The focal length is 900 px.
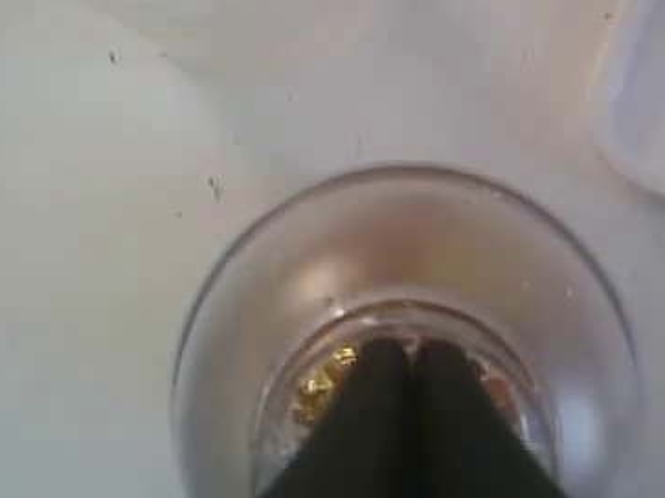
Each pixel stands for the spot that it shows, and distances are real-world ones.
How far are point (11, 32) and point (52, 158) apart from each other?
4.4cm

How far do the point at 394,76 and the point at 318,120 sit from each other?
0.096 feet

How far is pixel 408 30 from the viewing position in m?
0.297

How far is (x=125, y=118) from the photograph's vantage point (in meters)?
0.307

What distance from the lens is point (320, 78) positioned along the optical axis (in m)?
0.301

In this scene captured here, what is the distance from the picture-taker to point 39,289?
1.025 feet

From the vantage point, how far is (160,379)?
309 mm

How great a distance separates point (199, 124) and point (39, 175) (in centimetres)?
5.6

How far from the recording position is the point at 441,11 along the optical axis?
0.969 ft

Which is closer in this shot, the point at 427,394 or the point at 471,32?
the point at 427,394

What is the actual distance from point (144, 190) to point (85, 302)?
0.042m

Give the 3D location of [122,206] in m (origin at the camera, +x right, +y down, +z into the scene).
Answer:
(-0.070, -0.014, 0.309)

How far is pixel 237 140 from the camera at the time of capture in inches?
11.97

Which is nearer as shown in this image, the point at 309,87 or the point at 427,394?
the point at 427,394

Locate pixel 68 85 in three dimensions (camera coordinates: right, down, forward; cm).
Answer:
(-8.8, -5.5, 30.9)

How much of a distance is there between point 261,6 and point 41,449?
164 mm

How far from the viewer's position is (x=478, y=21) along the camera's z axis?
0.965 feet

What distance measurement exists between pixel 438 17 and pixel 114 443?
17.7 cm

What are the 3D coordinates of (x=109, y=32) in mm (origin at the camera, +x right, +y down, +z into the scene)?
(-75, -73, 307)

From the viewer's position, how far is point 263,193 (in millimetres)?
304
